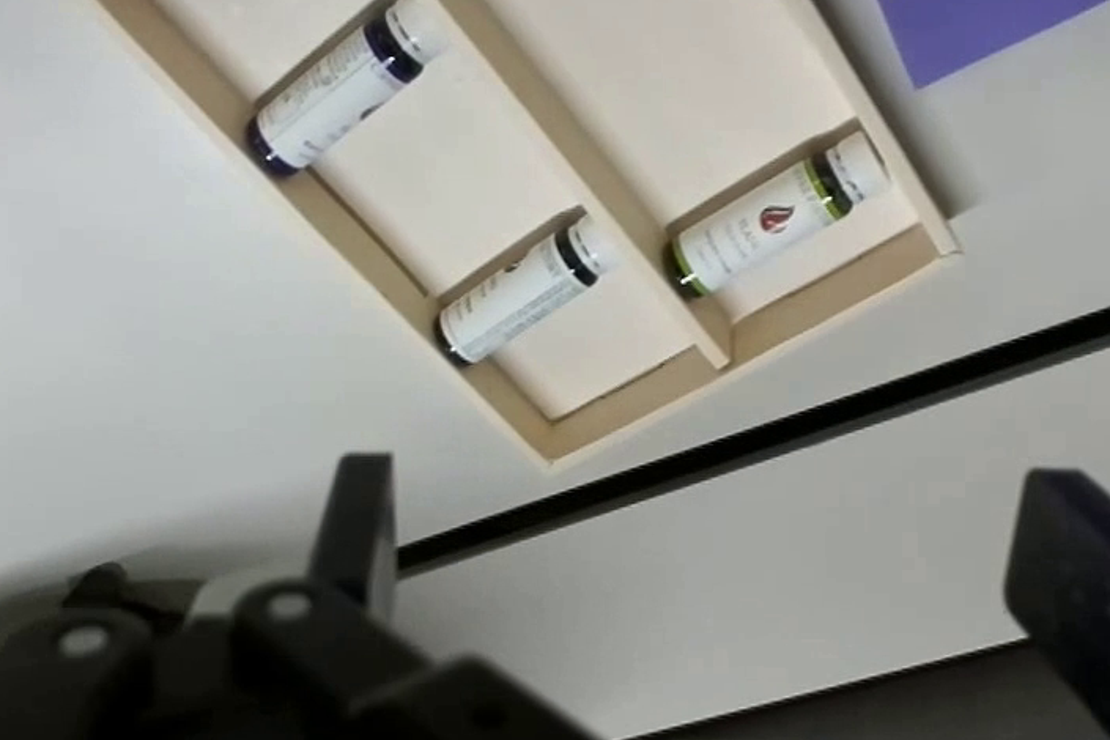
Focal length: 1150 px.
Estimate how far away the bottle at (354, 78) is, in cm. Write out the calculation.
Physical span ~ 7.9 cm
Endpoints: (257, 158), (430, 17)
Span in the image = sqrt((430 - 257)**2 + (158 - 17)**2) = 223 px
Depth = focal length * physical span / span in the image = 1150 * 7.9 / 223 = 40.7 cm
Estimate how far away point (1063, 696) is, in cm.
53.7
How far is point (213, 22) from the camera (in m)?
0.391
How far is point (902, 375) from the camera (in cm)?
46.2
